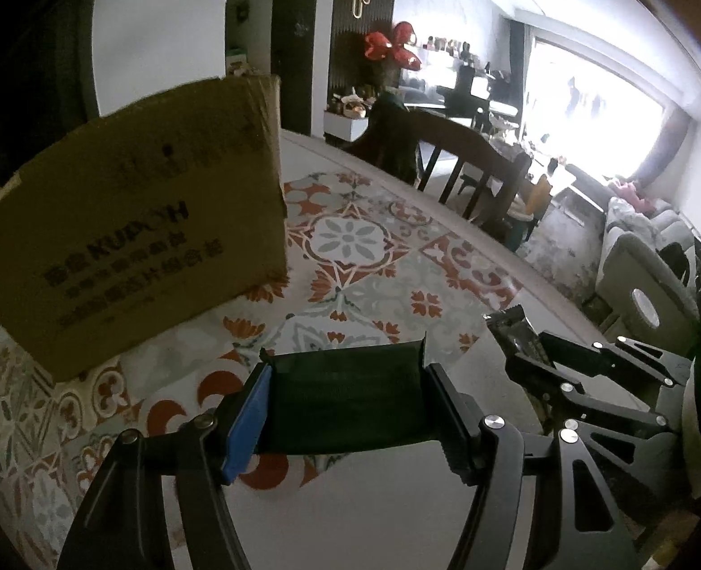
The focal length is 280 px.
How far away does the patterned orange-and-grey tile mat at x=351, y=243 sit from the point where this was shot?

25.3 cm

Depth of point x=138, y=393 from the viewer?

13.6 cm

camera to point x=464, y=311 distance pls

20.8 cm

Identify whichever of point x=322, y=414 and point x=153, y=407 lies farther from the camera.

point x=153, y=407

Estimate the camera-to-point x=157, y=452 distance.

5.8 cm

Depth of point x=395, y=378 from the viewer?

11.4 cm

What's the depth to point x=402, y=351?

12.2 cm

